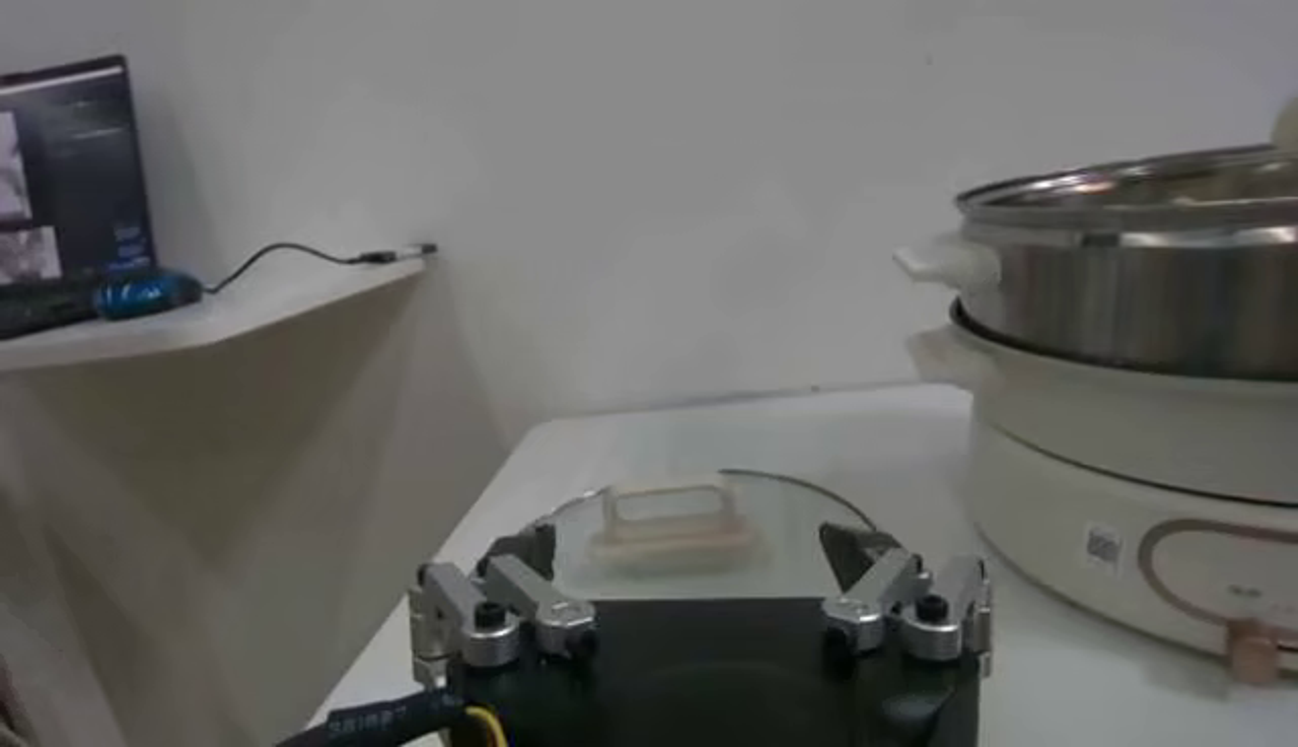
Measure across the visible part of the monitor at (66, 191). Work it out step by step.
Real span ~ 22.9 cm
Opposite edges: (48, 70), (79, 279)
Apparent span = sqrt((79 - 48)**2 + (279 - 70)**2) = 211 px
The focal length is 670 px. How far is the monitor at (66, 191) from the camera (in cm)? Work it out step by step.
Depth = focal length * real span / apparent span = 670 * 22.9 / 211 = 72.7 cm
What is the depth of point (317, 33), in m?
0.71
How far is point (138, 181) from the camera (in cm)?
72.3
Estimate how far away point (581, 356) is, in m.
0.77
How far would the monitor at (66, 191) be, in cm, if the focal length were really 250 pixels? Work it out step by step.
Depth = focal length * real span / apparent span = 250 * 22.9 / 211 = 27.1 cm
